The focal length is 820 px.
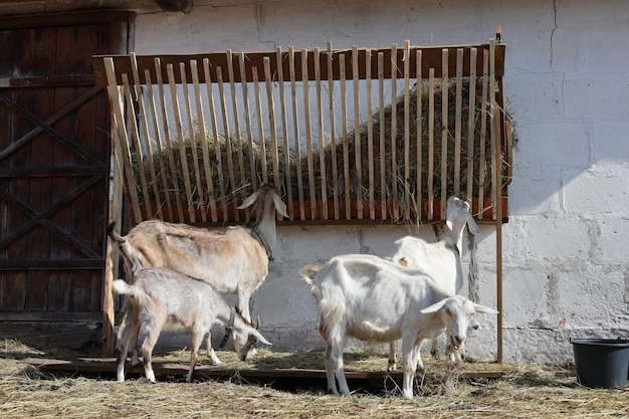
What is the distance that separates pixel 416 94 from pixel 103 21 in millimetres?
3805

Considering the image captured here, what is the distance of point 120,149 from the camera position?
8477 millimetres

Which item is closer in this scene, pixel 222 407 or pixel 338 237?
pixel 222 407

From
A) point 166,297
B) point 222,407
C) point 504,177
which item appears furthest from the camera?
point 504,177

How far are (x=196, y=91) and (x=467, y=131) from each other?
2.74 m

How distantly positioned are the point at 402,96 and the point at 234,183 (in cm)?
196

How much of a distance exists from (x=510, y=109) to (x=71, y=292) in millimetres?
5250

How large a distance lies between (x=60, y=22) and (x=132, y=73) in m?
2.02

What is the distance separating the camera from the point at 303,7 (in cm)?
914

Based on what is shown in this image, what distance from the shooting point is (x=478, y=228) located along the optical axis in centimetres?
838

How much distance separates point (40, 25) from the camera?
378 inches

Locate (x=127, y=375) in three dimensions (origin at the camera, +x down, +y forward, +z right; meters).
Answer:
(1.47, 7.23, -1.66)

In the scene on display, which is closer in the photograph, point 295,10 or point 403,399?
point 403,399

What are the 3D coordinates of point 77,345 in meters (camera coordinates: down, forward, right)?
(1.44, 8.64, -2.50)

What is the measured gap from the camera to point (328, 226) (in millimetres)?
8688

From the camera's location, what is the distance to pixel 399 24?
8969mm

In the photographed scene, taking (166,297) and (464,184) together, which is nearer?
(166,297)

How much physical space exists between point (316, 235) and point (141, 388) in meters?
2.94

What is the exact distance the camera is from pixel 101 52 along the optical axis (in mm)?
9477

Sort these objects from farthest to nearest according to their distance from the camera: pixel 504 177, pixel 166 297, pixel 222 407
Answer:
pixel 504 177 > pixel 166 297 > pixel 222 407

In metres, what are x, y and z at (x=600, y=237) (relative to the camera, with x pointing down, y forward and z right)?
(0.29, 8.32, 2.91)

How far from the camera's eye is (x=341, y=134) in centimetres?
870

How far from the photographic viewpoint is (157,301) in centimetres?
686
